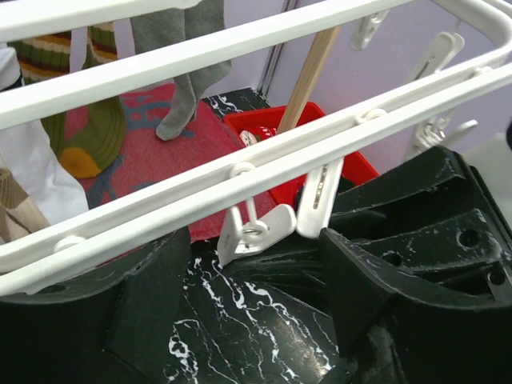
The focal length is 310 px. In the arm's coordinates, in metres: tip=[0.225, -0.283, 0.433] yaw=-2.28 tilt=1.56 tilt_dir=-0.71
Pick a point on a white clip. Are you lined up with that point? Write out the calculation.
White clip: pixel (258, 232)
Spot straight below the gripper: (249, 241)
Error right in the picture ≈ 0.004 m
Error up in the picture ≈ 0.005 m
Picture right, in the arm's axes = (cos(yaw), sin(yaw)) = (cos(-2.28), sin(-2.28)) = (-0.651, -0.759)
Picture up, in the arm's axes = (-sin(yaw), cos(yaw)) = (0.759, -0.651)
Move = error right × picture right + error up × picture up = 0.004 × (-0.651, -0.759) + 0.005 × (0.759, -0.651) = (0.001, -0.006) m
Target = tip + move = (0.225, -0.283) + (0.001, -0.006) = (0.226, -0.289) m
Length of the move = √(0.001² + (-0.006)²) = 0.006 m
Lined up (within 0.02 m)? 0.006 < 0.02, so yes
